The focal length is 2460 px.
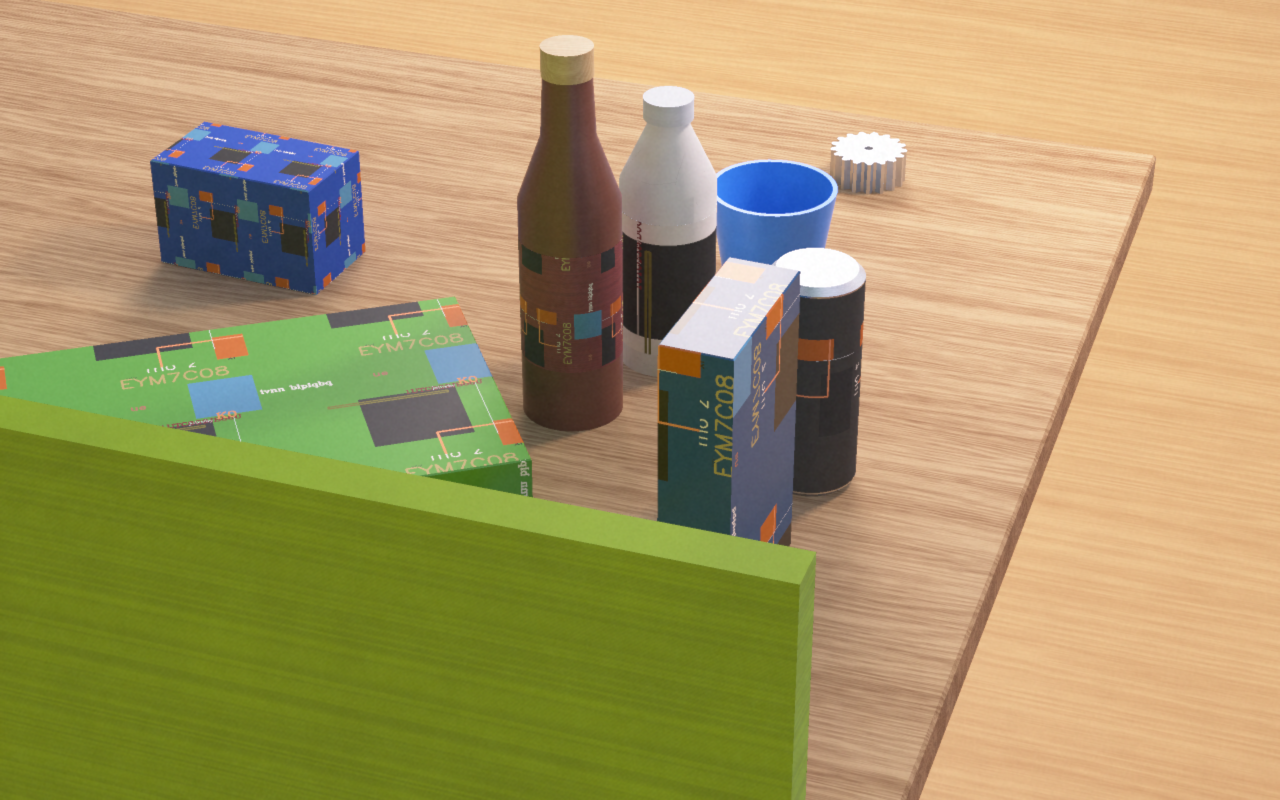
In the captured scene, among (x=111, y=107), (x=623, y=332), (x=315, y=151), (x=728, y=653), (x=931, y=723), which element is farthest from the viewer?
(x=111, y=107)

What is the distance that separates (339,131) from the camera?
1.806 m

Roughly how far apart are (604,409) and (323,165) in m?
0.277

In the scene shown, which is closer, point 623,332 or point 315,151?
point 623,332

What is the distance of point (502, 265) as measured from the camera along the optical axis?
1.626m

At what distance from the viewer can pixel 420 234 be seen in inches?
65.52

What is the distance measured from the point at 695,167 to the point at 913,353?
0.633ft

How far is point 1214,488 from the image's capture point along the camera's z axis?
8.336 feet

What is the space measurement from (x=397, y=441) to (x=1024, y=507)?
1.176 ft

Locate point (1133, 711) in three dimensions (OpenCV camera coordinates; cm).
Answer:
(44.6, 28.2, 222.4)

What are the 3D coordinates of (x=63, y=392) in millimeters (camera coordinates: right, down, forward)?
(-324, -4, 1381)

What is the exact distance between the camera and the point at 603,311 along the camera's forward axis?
1413mm

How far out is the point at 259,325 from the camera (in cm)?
144.7

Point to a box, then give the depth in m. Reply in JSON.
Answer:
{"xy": [259, 207], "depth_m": 1.573}

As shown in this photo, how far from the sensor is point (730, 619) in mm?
823

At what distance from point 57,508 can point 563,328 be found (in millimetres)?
543

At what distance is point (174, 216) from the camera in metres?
1.605

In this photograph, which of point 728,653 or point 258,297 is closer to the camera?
point 728,653
